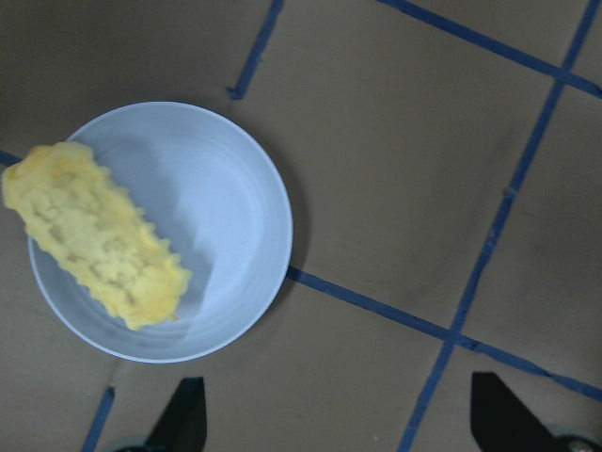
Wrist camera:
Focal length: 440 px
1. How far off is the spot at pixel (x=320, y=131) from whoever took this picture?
36.2 cm.
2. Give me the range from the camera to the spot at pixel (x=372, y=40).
36.1 cm.
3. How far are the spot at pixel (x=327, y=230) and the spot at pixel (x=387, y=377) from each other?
13.4 cm.
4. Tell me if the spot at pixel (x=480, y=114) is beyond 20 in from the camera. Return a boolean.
False
